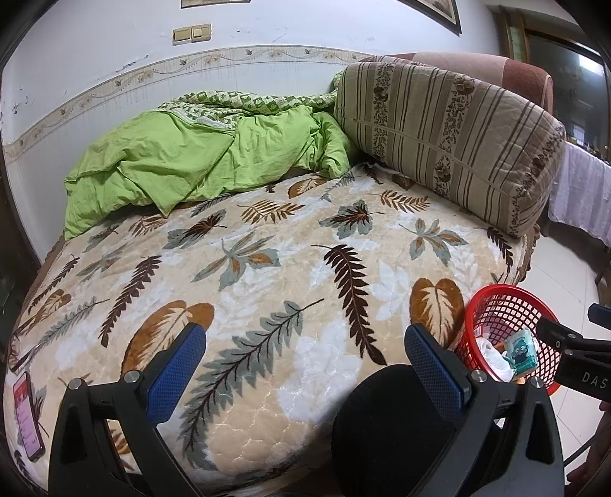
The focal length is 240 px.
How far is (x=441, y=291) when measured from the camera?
1.028ft

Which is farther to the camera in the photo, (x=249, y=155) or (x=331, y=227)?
(x=249, y=155)

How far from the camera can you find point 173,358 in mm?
75

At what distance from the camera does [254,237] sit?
18.51 inches

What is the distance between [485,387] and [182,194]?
2.391ft

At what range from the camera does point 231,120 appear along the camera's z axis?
0.71 meters

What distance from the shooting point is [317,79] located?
98.3 cm

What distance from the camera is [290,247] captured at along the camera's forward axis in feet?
1.42

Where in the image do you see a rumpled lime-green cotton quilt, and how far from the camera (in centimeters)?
[197,160], 62.5 centimeters

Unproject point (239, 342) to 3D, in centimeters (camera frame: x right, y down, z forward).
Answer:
(-7.9, 11.1, 26.1)

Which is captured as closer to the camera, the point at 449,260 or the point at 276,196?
the point at 449,260

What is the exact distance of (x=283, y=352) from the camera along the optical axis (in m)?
0.25

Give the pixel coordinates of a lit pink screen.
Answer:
[27, 419]

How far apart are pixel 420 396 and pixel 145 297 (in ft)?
1.33

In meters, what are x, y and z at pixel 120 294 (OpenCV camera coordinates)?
(-0.334, 0.081, 0.328)

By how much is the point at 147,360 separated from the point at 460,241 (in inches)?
22.28

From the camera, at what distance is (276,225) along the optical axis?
49.9cm

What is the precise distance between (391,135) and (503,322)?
60.0 centimetres

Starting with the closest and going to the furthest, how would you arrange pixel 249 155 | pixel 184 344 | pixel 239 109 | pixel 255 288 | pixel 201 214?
pixel 184 344
pixel 255 288
pixel 201 214
pixel 249 155
pixel 239 109
